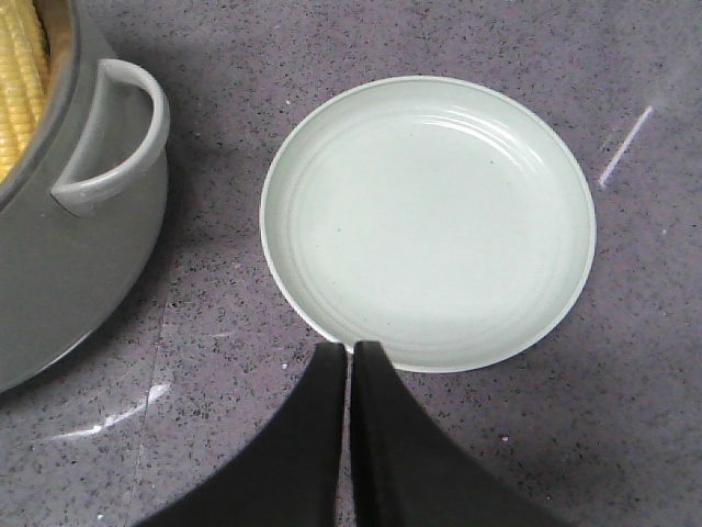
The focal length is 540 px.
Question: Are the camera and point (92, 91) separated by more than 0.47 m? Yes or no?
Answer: No

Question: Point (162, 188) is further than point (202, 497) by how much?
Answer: 0.252 m

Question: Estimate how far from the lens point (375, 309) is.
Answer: 0.317 m

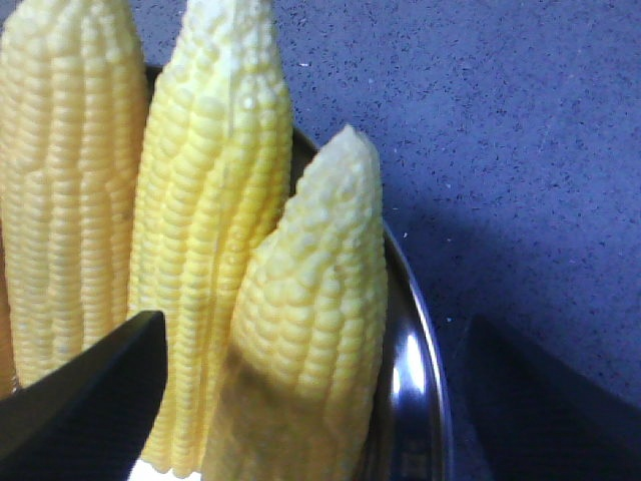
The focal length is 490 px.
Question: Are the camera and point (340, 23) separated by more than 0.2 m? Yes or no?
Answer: Yes

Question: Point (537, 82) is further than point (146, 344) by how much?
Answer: 0.208 m

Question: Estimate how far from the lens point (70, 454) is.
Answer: 0.073 m

